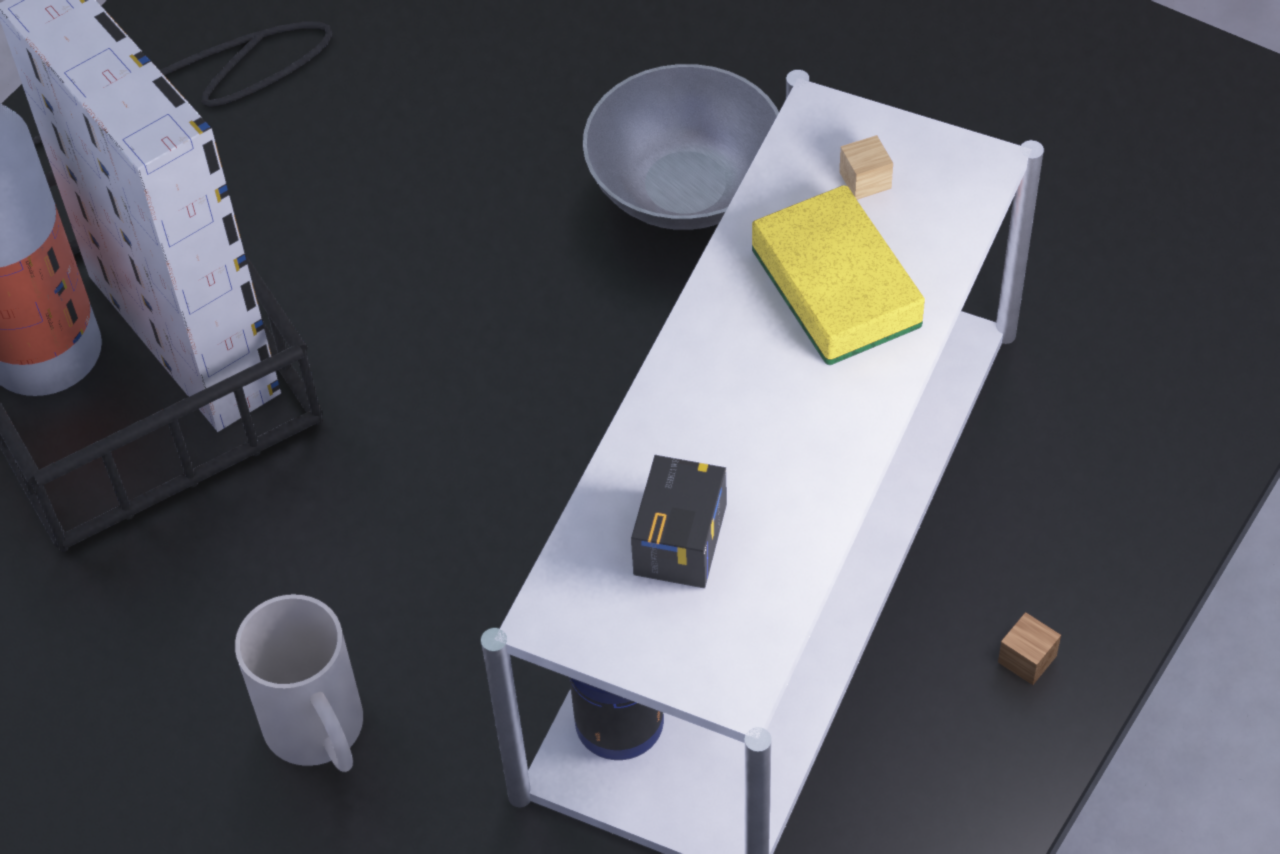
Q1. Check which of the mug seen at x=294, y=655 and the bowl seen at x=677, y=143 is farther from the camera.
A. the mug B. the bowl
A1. B

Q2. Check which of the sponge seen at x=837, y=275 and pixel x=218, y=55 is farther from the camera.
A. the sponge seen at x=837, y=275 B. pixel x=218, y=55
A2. B

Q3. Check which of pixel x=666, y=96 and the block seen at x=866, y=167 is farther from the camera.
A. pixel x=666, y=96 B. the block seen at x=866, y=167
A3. A

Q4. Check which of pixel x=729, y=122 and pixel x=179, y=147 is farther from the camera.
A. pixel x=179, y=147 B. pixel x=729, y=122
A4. B

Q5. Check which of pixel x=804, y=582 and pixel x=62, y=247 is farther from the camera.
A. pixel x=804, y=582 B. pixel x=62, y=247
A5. B

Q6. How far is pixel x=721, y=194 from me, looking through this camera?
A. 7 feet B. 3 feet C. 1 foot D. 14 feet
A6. A

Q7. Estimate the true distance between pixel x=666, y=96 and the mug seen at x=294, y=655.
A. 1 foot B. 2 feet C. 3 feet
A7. B

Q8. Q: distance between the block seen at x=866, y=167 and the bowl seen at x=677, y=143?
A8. 1 foot

